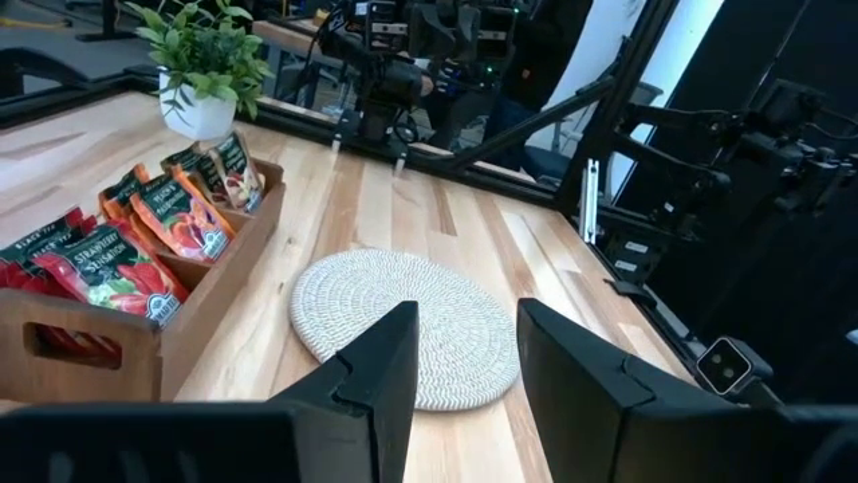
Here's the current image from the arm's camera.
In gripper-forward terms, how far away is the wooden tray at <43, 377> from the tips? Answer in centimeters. 8.1 centimeters
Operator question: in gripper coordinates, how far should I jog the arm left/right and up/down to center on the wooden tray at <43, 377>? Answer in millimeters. Left by 203 millimeters, down by 79 millimeters
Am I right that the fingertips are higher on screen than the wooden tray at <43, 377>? Yes
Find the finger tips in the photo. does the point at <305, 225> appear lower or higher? Higher
